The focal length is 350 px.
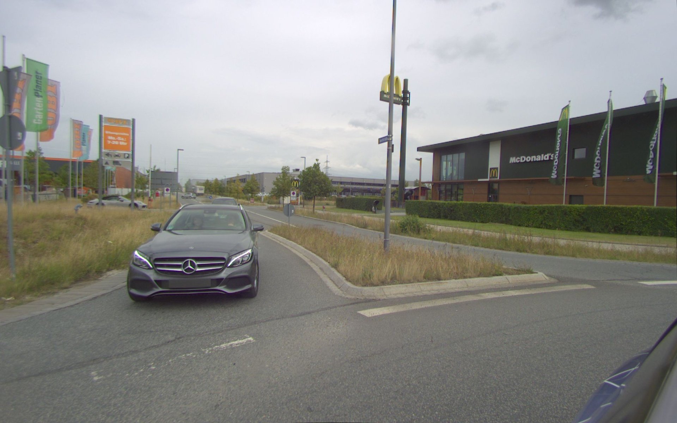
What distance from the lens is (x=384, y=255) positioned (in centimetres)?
782

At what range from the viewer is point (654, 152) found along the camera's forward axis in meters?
25.1

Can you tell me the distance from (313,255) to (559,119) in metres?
34.3

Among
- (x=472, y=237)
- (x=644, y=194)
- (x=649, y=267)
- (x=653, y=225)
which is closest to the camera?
(x=649, y=267)

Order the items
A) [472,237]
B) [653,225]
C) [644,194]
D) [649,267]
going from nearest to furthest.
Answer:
[649,267]
[472,237]
[653,225]
[644,194]

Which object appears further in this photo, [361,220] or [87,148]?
[87,148]

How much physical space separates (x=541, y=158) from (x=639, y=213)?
64.5 feet

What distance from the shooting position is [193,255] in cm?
475

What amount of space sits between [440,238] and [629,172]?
81.0 ft

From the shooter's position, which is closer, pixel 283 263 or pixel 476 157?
pixel 283 263

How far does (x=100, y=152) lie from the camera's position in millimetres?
26847

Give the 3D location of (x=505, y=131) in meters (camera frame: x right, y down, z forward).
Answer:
(19.34, -8.27, 39.38)

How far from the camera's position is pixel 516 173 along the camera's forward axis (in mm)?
40240

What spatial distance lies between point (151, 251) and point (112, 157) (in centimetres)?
2704

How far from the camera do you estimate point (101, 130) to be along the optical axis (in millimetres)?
26813

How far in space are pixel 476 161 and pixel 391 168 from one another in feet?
135

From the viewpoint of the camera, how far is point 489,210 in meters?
25.5

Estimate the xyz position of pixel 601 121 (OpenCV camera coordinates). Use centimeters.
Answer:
(2424, -753, 3174)

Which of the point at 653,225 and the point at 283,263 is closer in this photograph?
the point at 283,263

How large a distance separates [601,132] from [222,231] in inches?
1483

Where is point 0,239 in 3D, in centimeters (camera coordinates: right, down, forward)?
(-916, 85, 963)

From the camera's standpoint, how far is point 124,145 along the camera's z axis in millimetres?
27587

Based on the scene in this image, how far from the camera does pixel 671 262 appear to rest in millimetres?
9966
